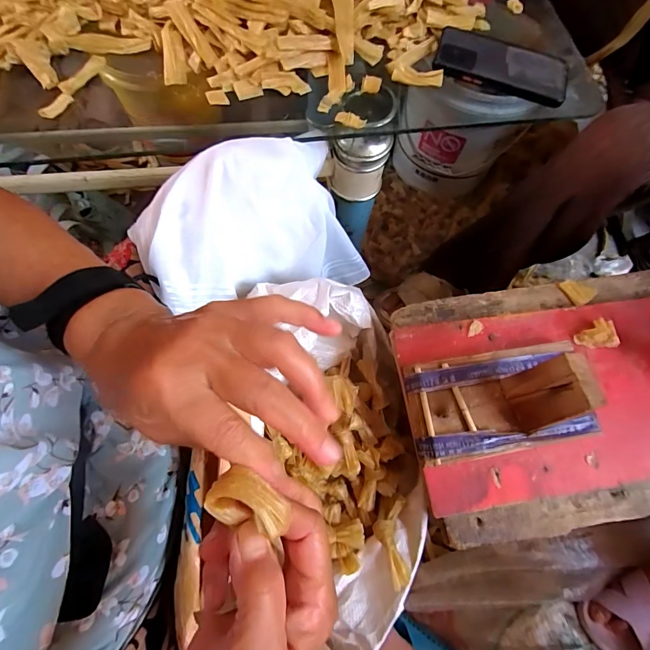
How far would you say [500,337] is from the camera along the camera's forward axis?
37.5 cm

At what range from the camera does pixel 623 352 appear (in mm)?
373

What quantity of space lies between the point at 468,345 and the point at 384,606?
0.839ft

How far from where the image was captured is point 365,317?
41.2 cm

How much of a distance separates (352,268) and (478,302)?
0.181m

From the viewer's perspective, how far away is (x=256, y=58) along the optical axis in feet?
1.452

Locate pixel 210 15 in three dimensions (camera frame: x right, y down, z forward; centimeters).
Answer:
(-13.5, -36.5, 44.3)

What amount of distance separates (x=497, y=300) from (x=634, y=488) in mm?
206

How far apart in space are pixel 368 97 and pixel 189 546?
53.2 centimetres

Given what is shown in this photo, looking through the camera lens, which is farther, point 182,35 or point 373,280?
point 373,280

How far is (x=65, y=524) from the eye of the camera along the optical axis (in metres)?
0.266

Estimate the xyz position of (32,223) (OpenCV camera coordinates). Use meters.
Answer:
(-0.207, -0.072, 0.265)

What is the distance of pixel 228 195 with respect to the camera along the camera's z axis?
38.3 cm

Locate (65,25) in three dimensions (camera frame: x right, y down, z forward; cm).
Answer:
(-31.1, -35.9, 44.8)

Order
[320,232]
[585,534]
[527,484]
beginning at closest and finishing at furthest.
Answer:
[527,484], [320,232], [585,534]

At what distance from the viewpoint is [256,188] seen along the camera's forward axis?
0.385m

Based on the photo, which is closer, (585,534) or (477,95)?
(585,534)

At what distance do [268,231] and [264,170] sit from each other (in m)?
0.060

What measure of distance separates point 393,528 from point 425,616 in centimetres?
38.1

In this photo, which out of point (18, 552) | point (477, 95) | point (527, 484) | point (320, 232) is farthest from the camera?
point (477, 95)

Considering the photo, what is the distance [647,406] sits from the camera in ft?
1.179

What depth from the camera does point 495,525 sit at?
328mm

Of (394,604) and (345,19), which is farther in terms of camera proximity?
(345,19)
